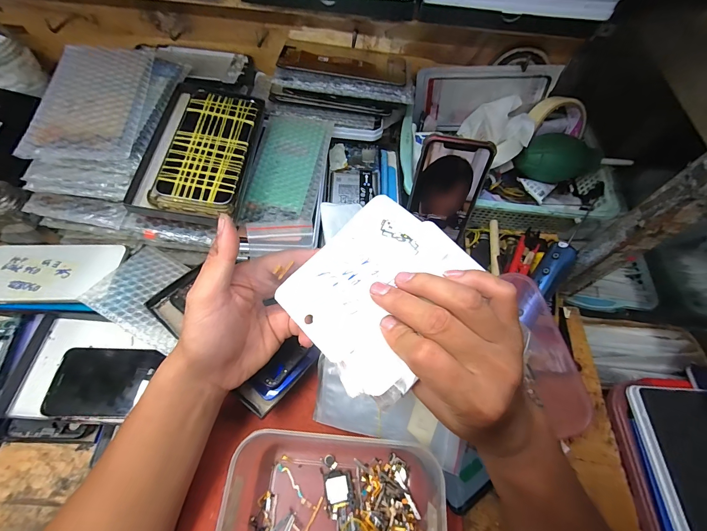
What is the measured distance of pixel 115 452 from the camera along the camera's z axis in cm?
23.6

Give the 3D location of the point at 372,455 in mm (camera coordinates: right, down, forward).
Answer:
(19, 187, 315)

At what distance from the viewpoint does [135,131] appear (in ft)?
1.025

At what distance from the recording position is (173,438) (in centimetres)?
24.2

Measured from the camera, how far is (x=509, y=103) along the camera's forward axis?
1.375 ft

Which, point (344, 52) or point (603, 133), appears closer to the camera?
point (344, 52)

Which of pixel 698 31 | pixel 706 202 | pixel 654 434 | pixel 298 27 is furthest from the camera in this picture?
pixel 298 27

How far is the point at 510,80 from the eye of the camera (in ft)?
1.421

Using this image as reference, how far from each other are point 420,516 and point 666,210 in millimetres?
340

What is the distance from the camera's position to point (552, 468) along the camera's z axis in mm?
236

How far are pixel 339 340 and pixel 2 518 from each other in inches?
13.70

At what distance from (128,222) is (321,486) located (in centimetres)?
32.2

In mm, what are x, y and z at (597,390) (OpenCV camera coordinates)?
(274, 140, 359)

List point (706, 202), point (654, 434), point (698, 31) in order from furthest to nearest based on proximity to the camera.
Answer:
point (654, 434) → point (698, 31) → point (706, 202)

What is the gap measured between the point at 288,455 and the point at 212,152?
12.44 inches

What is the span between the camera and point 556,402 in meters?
0.328

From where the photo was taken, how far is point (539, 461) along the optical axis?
23.3cm

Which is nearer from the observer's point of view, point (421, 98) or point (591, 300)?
point (421, 98)

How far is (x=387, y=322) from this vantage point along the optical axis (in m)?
0.225

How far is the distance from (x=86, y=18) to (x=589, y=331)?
0.819 meters

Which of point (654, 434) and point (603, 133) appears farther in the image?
point (603, 133)

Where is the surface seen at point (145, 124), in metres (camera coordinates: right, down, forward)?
(-0.212, -0.144, 0.326)

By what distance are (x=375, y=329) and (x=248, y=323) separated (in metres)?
0.110
